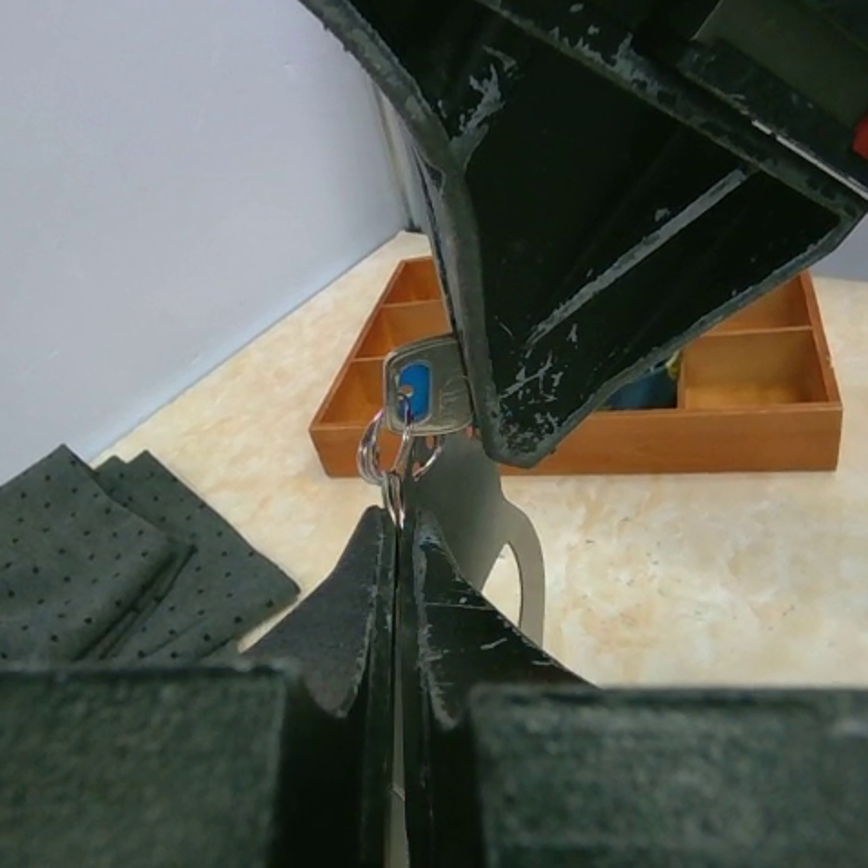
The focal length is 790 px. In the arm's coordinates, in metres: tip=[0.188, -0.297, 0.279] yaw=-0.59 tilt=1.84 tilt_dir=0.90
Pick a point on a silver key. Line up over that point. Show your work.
Silver key: at (424, 367)
Spot straight below the gripper: below the image
Gap right in the image ≈ 0.010 m
Gap up in the image ≈ 0.020 m
Image right, in the arm's axes = (cos(yaw), sin(yaw)) = (cos(-0.59), sin(-0.59)) = (0.831, -0.556)
Image up, in the arm's axes = (-sin(yaw), cos(yaw)) = (0.556, 0.831)
Move = gap right × image right + gap up × image up = 0.010 × (0.831, -0.556) + 0.020 × (0.556, 0.831) = (0.019, 0.011) m
Goal = tip + move = (0.188, -0.297) + (0.019, 0.011) = (0.207, -0.286) m
Distance to move = √(0.019² + 0.011²) = 0.022 m
Lined up before the move (within 0.02 m)? 0.022 ≥ 0.02, so no
